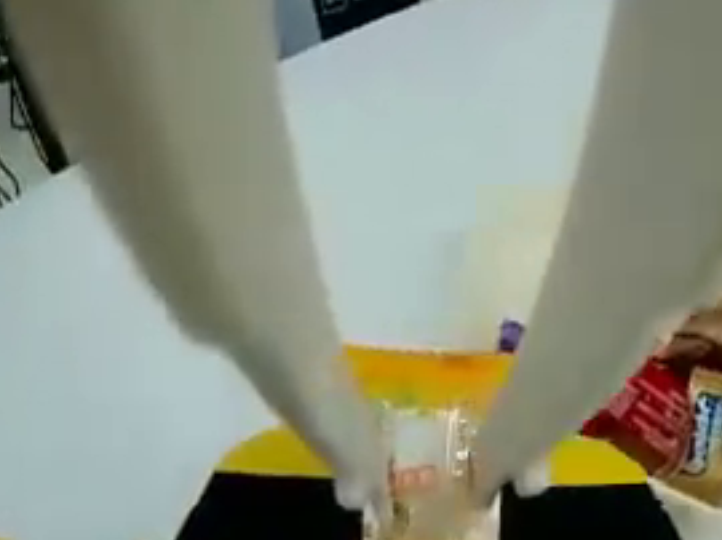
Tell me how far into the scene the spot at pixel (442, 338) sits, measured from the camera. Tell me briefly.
The spot at pixel (442, 338) sits 25.5 centimetres from the camera.

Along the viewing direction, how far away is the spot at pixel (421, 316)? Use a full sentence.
From the viewpoint of this photo, the spot at pixel (421, 316) is 26.8 centimetres away.

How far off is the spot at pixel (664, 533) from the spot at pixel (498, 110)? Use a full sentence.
A string stretched from the spot at pixel (498, 110) to the spot at pixel (664, 533) would measure 39.9 centimetres.

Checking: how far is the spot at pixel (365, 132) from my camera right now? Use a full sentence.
Seen from the camera, the spot at pixel (365, 132) lies at a depth of 44.3 centimetres.

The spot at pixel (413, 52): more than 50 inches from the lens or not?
No.

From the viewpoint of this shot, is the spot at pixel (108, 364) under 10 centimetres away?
No.

